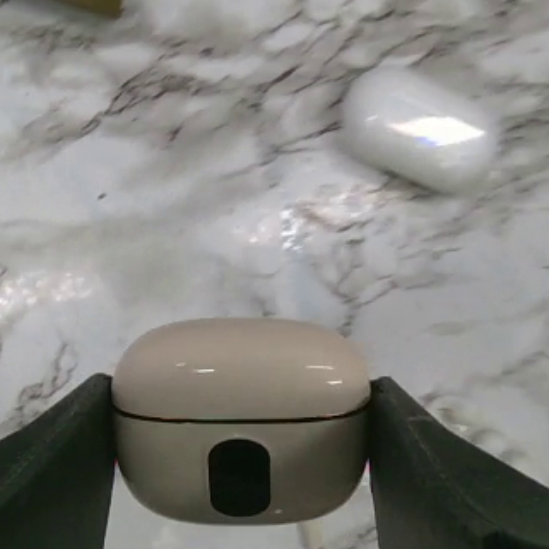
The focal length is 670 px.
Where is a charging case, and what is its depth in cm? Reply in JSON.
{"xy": [240, 411], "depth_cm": 12.7}
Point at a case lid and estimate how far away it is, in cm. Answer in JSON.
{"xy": [212, 368], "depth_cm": 12.8}
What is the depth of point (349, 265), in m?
0.278
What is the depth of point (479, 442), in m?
0.288
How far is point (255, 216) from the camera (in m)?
0.271
